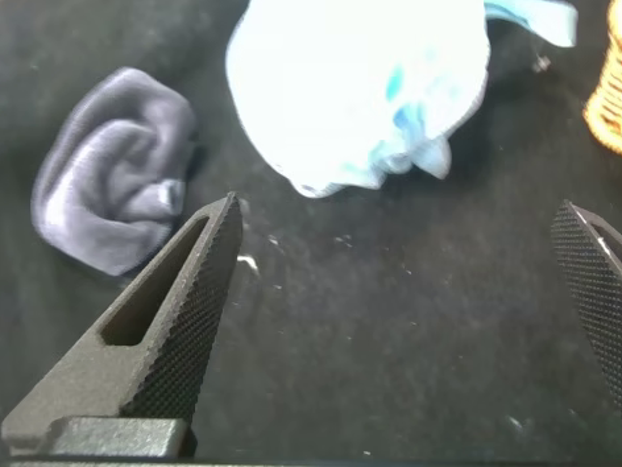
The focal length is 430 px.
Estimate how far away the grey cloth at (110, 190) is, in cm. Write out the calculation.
Actual span ≈ 12.7 cm
Edges: (74, 258), (166, 87)
Span in the image = √((166 − 74)² + (258 − 87)²) = 194 px
Distance = focal length × actual span ÷ span in the image = 430 × 12.7 ÷ 194 = 28.1 cm
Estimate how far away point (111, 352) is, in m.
0.078
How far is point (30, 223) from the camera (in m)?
0.332
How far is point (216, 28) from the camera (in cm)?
38.2
